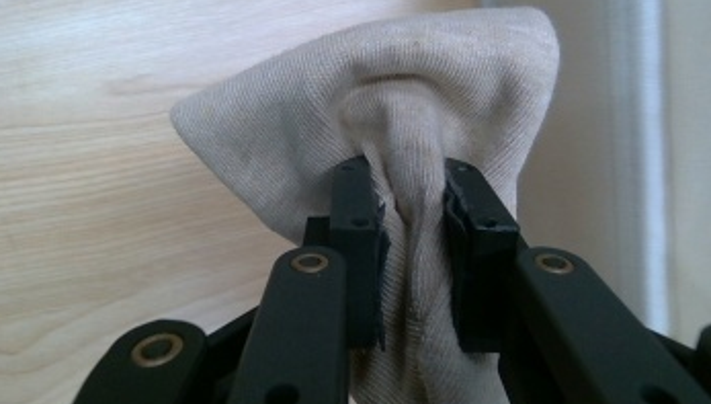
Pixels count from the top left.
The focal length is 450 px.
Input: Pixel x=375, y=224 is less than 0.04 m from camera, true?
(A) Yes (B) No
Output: B
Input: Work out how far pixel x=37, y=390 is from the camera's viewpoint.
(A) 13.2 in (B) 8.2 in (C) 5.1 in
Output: B
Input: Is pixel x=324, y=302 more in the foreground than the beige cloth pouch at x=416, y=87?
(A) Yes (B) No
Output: A
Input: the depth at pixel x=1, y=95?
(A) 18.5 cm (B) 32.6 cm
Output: A
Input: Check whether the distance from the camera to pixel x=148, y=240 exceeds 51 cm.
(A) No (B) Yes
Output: A
